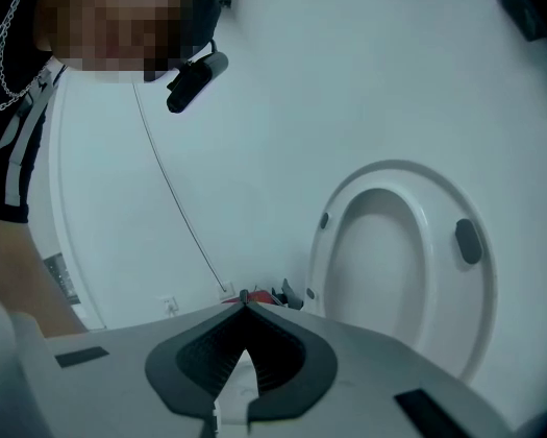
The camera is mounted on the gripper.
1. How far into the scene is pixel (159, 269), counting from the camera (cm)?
Roughly 66.5 cm
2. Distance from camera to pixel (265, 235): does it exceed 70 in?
No
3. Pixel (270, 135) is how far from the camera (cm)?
Roughly 86.6 cm
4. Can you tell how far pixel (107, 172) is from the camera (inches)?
Roughly 21.9 in
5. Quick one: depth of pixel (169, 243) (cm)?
Roughly 68.5 cm
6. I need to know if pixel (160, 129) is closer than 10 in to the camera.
No
